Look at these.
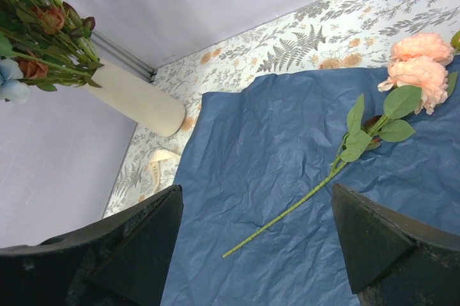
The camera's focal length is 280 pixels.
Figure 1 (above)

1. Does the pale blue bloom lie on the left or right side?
Left.
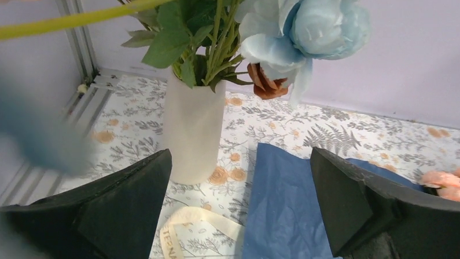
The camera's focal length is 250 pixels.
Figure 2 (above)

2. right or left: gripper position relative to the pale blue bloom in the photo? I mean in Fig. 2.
Left.
